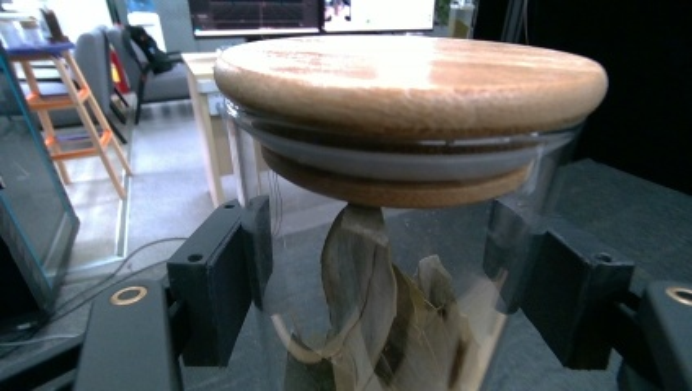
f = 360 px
1. Which of the point at (31, 214) and the point at (66, 145) is at the front, depth-wise?
the point at (31, 214)
2. how much further is the point at (137, 72) than the point at (607, 307) from the cam
Use feet.
9.6 feet
3. Please report the distance between the lens and the point at (64, 124). Use feet.
7.9 feet
4. If you measured from the camera, would the point at (170, 106) or the point at (389, 20) be closer?
the point at (389, 20)
